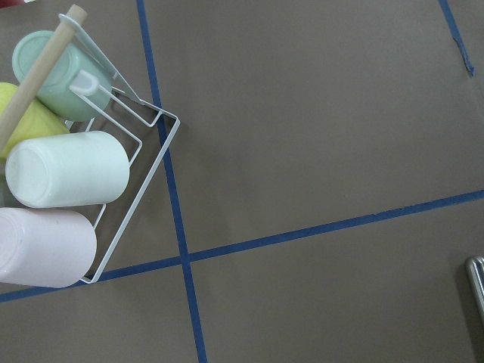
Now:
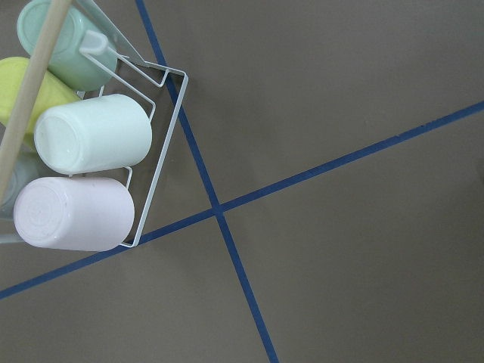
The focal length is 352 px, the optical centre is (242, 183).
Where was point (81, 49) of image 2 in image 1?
[71, 87]
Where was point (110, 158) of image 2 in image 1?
[78, 196]
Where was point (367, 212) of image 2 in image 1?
[334, 286]
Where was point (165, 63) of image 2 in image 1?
[160, 104]
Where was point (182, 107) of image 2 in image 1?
[169, 149]
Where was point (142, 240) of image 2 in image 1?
[102, 278]
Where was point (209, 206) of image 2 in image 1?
[177, 254]
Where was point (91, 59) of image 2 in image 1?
[81, 96]
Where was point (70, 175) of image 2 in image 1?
[36, 209]
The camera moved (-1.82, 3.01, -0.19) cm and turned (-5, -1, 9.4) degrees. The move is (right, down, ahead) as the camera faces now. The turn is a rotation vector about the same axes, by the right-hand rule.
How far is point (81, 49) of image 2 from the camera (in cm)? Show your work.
In image 1: (71, 87)
Lens distortion: small
With the camera's turn undone = (71, 87) rotated by (5, 1, -9.4) degrees = (58, 84)
Disparity in y = 84 - 49 = 35 px
Pixels from centre = 84 - 183 = -99 px
Depth = (focal length * move down - pixels from centre * move ahead) / disparity = (352 * 3.01 - (-99) * (-0.19)) / 35 = (1059.52 - 18.81) / 35 = 1040.71 / 35 = 29.7 cm
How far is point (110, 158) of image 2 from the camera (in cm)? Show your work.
In image 1: (78, 196)
Lens distortion: small
With the camera's turn undone = (78, 196) rotated by (5, 1, -9.4) degrees = (88, 191)
Disparity in y = 191 - 158 = 33 px
Pixels from centre = 191 - 183 = 8 px
Depth = (focal length * move down - pixels from centre * move ahead) / disparity = (352 * 3.01 - 8 * (-0.19)) / 33 = (1059.52 - (-1.52)) / 33 = 1061.04 / 33 = 32.2 cm
